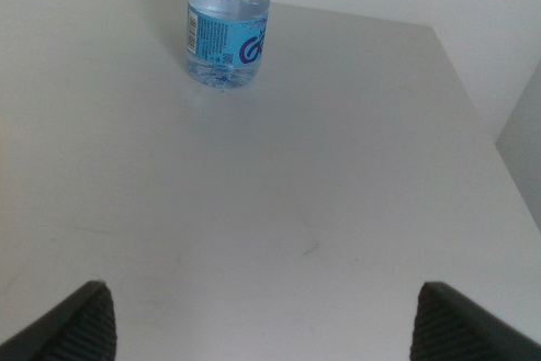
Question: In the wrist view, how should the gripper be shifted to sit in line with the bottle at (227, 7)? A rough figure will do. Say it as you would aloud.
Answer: left: one inch, up: three inches

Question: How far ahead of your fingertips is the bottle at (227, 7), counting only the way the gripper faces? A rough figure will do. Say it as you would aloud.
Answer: twelve inches

